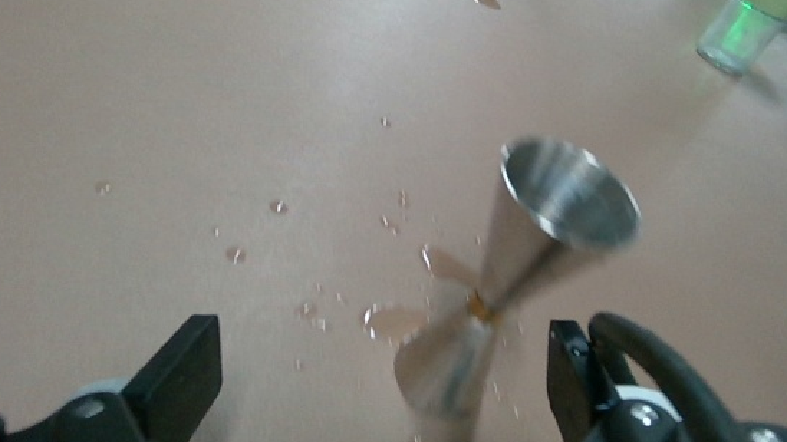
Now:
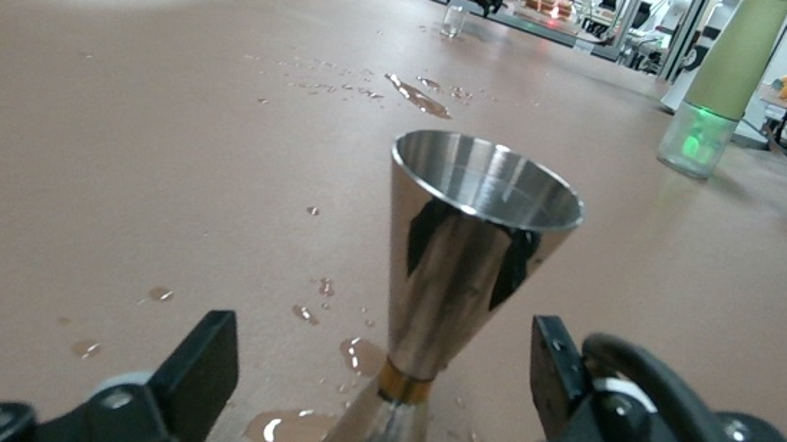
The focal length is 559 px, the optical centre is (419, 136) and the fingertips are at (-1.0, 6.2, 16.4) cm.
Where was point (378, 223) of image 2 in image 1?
[441, 133]
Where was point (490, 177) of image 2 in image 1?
[573, 181]
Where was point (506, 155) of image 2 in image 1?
[589, 166]
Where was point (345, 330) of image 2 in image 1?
[421, 237]
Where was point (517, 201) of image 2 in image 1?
[591, 204]
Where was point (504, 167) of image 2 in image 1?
[586, 175]
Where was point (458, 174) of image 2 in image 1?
[545, 171]
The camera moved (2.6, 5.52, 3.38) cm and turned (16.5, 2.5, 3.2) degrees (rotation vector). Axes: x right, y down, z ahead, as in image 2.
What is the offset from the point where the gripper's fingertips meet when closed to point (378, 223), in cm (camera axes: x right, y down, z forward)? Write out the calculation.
In image 1: (441, 133)
Lens distortion: small
Without the rotation = (441, 133) rotated by (-16.5, -2.5, -3.2) degrees = (421, 298)
Parallax in y = 298 - 223 = 75 px
Pixels from centre = 298 - 136 = 162 px
Depth = (focal length * move down - pixels from centre * move ahead) / parallax = (559 * 5.52 - 162 * 3.38) / 75 = (3085.68 - 547.56) / 75 = 2538.12 / 75 = 33.8 cm
Right of the camera = (x - centre x) * depth / focal length = (378 - 419) * 33.8 / 559 = -2.5 cm
Down from the camera = (y - centre y) * depth / focal length = (223 - 136) * 33.8 / 559 = 5.3 cm
From the fingertips = (right, down, depth) - fingertips = (-2.5, 5.3, 33.8) - (-1.0, 6.2, 16.4) = (-1.5, -0.9, 17.4) cm
Between the fingers? no
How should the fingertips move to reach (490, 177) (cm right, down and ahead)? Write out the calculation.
In image 1: (573, 181)
Lens distortion: small
Without the rotation = (573, 181) rotated by (-16.5, -2.5, -3.2) degrees = (563, 341)
Parallax in y = 341 - 177 = 164 px
Pixels from centre = 341 - 136 = 205 px
Depth = (focal length * move down - pixels from centre * move ahead) / parallax = (559 * 5.52 - 205 * 3.38) / 164 = (3085.68 - 692.9) / 164 = 2392.78 / 164 = 14.6 cm
Right of the camera = (x - centre x) * depth / focal length = (490 - 419) * 14.6 / 559 = 1.9 cm
Down from the camera = (y - centre y) * depth / focal length = (177 - 136) * 14.6 / 559 = 1.1 cm
From the fingertips = (right, down, depth) - fingertips = (1.9, 1.1, 14.6) - (-1.0, 6.2, 16.4) = (2.9, -5.1, -1.8) cm
Between the fingers? no
